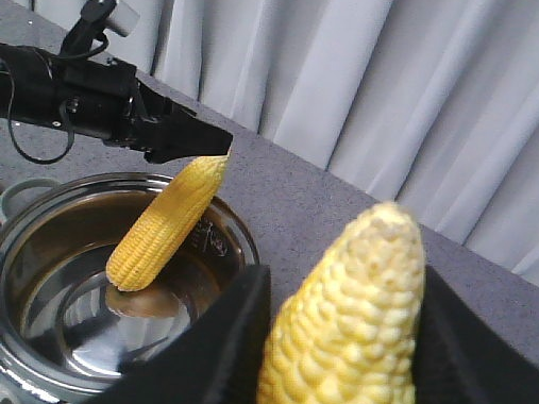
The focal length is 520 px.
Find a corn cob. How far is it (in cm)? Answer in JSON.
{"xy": [336, 385], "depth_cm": 9.2}
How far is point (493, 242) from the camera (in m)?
0.827
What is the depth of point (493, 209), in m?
0.795
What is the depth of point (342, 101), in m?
0.769
